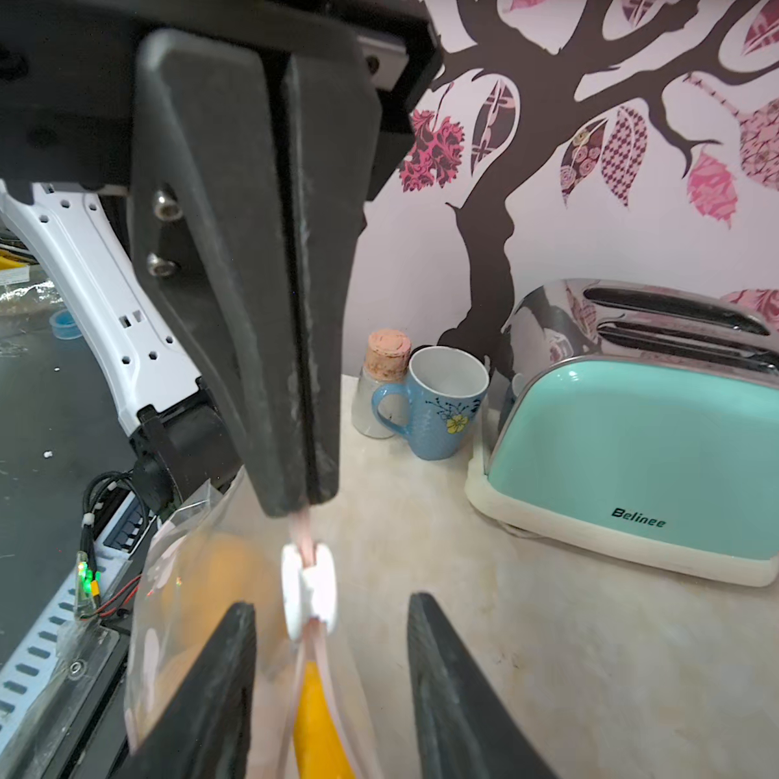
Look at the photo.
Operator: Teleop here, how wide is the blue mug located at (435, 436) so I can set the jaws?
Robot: roughly 111 millimeters
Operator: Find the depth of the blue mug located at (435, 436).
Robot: roughly 462 millimeters
